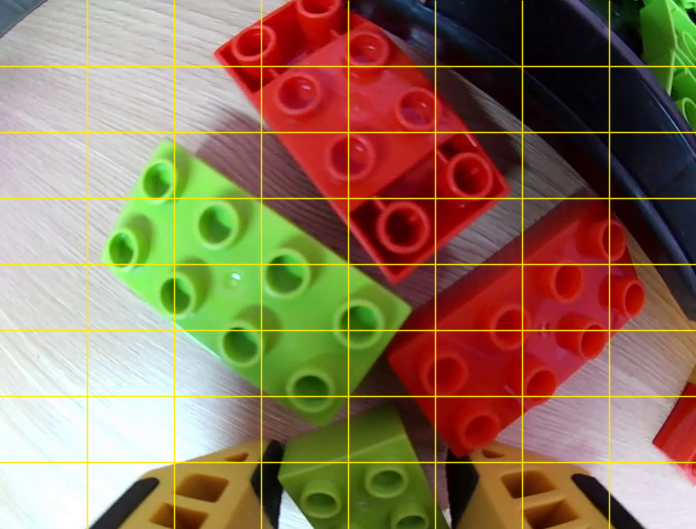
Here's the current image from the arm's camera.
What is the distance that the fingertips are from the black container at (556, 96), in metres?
0.095 metres.
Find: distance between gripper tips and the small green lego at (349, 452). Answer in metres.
0.020 metres.
